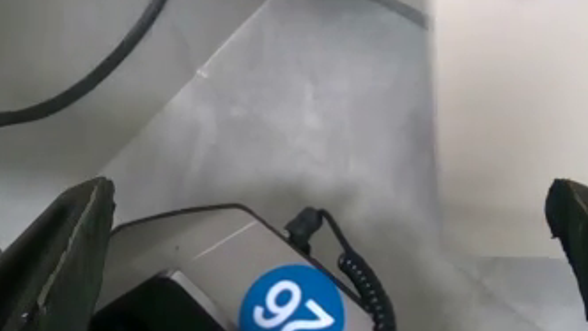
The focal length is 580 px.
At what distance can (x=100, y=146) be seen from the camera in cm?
91.6

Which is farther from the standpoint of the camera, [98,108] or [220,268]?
[98,108]

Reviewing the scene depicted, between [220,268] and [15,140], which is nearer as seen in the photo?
[220,268]

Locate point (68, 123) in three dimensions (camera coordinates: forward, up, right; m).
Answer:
(0.846, 0.061, -0.326)

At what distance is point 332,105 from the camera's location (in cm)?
92.4

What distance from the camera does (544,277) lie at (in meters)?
0.740

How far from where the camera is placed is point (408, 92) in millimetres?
881

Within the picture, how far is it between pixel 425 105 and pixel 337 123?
137 mm

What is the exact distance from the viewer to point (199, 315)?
20.79 inches

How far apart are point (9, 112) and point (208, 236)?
0.378 metres

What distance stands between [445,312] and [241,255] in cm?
32.9

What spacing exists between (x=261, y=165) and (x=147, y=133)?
20.8cm

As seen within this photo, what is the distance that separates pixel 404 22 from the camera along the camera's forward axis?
90.9 cm

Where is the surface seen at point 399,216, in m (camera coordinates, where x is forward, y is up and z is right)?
(0.820, -0.073, 0.149)

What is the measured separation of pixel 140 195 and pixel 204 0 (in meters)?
0.320

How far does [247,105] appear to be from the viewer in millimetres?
965

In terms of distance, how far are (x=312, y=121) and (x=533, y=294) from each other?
1.346 ft

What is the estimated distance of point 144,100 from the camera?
0.929 meters

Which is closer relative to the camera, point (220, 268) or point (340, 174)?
point (220, 268)

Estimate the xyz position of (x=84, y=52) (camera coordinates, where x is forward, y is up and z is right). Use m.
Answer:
(0.803, 0.154, -0.286)

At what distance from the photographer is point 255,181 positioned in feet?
2.950
